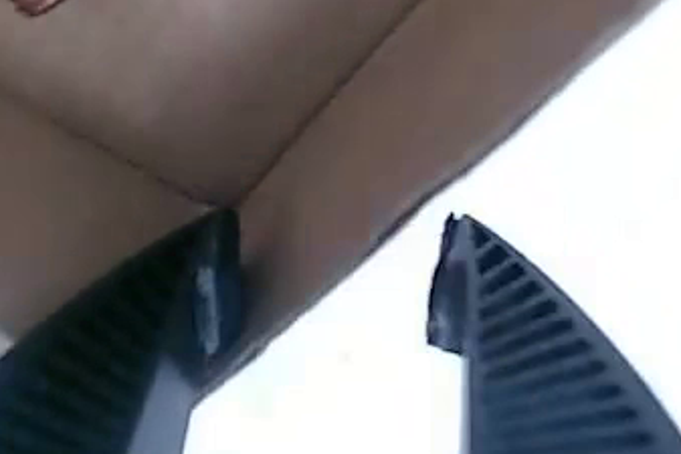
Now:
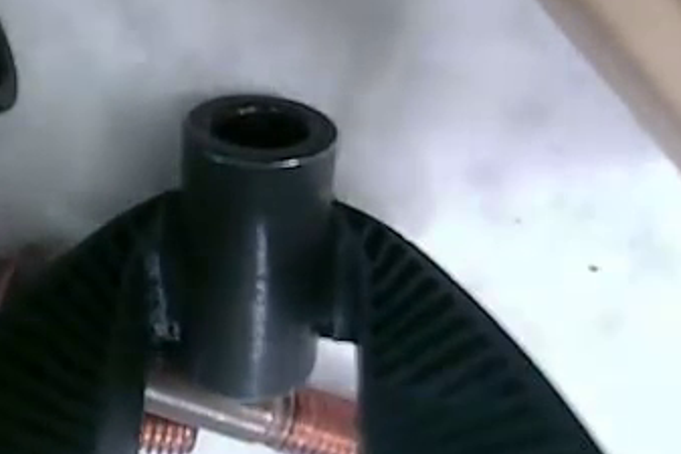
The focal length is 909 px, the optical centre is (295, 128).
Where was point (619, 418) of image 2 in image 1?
[383, 289]
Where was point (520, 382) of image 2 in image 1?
on the gripper
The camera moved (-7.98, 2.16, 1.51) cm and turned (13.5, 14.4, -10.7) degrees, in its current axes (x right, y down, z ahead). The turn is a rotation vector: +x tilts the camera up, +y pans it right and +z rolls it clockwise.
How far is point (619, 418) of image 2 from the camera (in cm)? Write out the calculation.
Same point in image 1: (383, 289)
Lens distortion: small
Corrected for the turn = (383, 289) rotated by (-13.5, -14.4, 10.7) degrees = (95, 520)
Shift in x = 95 − 619 = -524 px
Pixels from centre = 95 − 295 = -200 px
Depth = (focal length × move right − pixels from centre × move ahead) / shift = (909 × (-7.98) − (-200) × 1.51) / (-524) = (-7253.82 − (-302)) / (-524) = -6951.82 / (-524) = 13.3 cm
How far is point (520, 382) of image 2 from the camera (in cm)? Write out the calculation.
Same point in image 1: it moves with the camera, so can't triangulate
Depth by eye ≈ 9.3 cm
